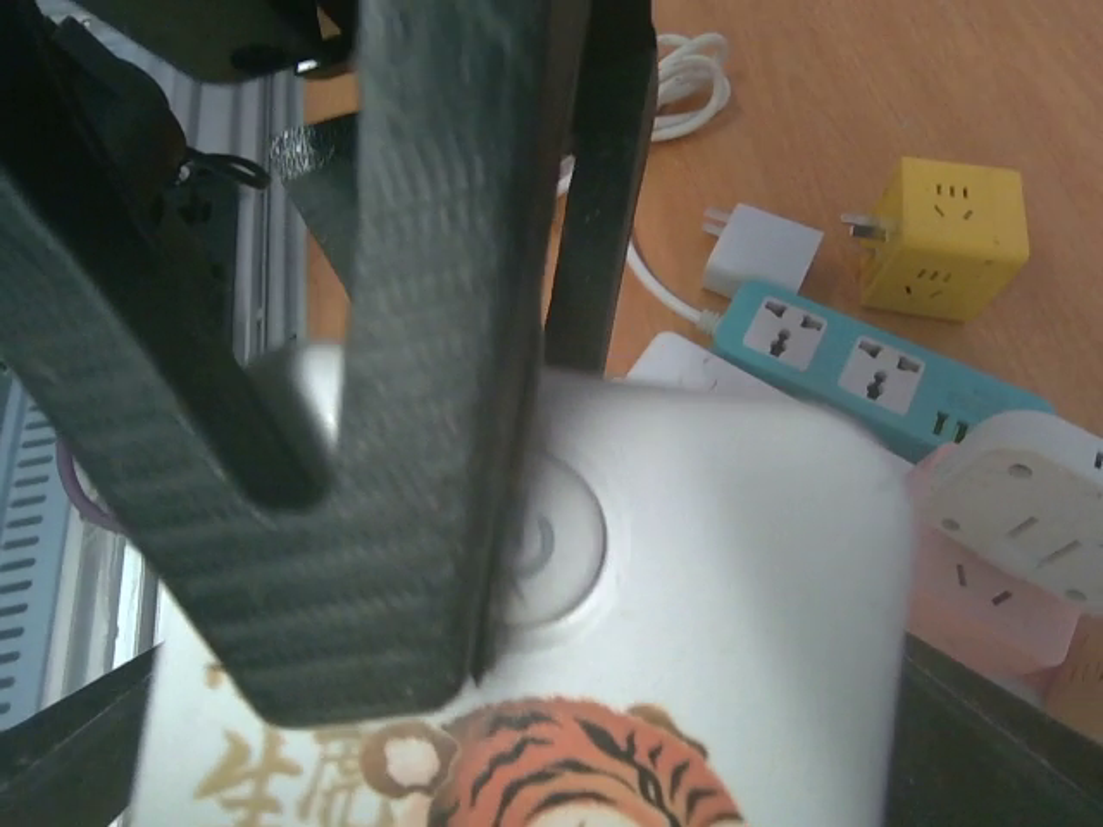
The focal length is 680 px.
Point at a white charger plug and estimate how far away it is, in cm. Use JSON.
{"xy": [764, 245], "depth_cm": 36.4}
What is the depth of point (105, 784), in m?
0.061
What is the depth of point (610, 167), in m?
0.094
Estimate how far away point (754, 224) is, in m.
0.371
